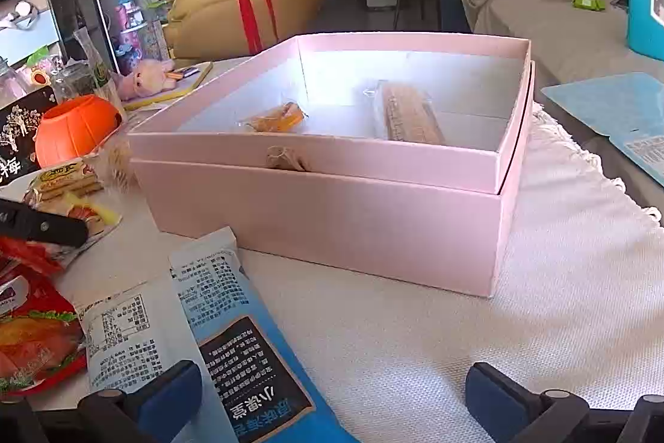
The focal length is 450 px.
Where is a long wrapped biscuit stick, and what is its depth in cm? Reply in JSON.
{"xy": [410, 116], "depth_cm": 26.2}
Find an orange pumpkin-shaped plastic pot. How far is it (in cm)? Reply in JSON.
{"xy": [76, 128], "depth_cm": 55.4}
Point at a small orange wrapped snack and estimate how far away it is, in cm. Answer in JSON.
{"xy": [275, 119], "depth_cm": 32.1}
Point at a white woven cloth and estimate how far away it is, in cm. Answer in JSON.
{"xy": [597, 308], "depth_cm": 16.4}
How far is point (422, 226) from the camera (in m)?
0.173
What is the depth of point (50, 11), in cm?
176.1
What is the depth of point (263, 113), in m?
0.323
